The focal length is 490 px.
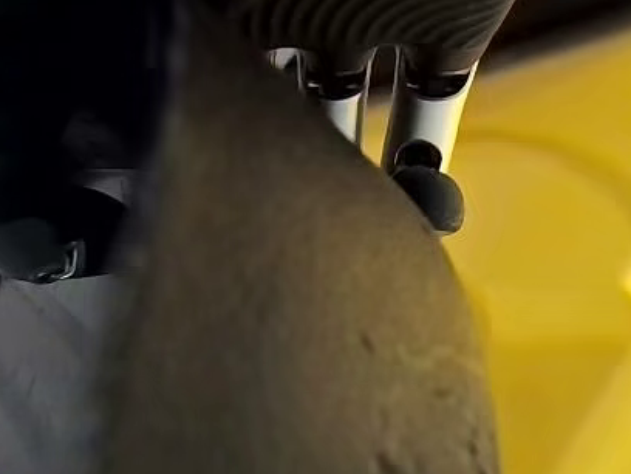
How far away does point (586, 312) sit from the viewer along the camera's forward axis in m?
0.184

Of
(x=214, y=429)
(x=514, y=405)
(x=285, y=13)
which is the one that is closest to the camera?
(x=214, y=429)

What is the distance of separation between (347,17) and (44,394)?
102 millimetres

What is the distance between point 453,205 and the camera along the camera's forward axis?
4.67 inches

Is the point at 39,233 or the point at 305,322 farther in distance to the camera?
the point at 39,233

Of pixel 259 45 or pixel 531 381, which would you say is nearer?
pixel 259 45

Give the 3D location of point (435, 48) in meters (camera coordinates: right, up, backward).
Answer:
(0.022, 0.034, -0.093)

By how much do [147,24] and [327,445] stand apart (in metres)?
0.049

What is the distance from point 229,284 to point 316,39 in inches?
1.90

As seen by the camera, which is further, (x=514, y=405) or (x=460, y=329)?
(x=514, y=405)

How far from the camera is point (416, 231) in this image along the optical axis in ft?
0.255

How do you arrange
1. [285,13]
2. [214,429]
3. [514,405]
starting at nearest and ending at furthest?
[214,429], [285,13], [514,405]

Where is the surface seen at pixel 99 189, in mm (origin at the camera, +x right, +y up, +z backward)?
(-35, 8, -77)

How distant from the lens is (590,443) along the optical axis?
0.171 metres

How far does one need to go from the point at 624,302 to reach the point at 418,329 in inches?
5.87

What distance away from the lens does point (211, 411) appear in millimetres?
45

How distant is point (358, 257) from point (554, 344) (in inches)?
5.96

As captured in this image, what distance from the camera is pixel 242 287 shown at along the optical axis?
0.166 feet

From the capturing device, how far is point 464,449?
6.7 cm

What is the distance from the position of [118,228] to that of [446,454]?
67 mm

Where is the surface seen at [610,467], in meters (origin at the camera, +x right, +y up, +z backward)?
(0.099, -0.078, -0.166)

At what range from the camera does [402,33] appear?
8.5cm

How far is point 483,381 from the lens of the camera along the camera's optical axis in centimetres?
7.7
